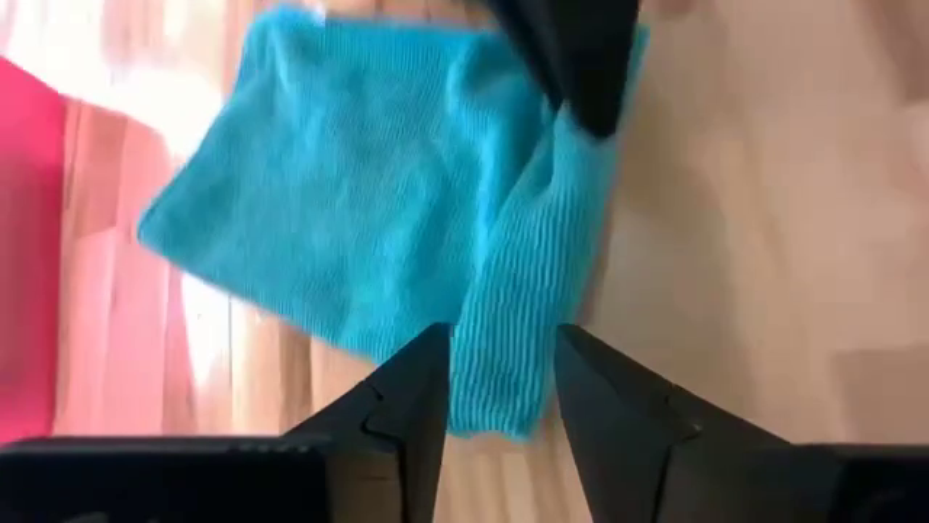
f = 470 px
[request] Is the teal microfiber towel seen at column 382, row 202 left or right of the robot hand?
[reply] It's left for the teal microfiber towel seen at column 382, row 202.
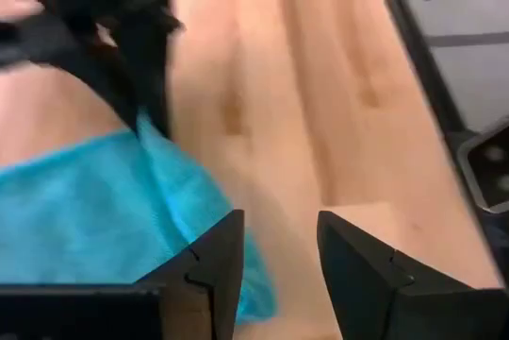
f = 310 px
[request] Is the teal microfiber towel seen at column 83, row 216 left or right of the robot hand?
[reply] It's left for the teal microfiber towel seen at column 83, row 216.
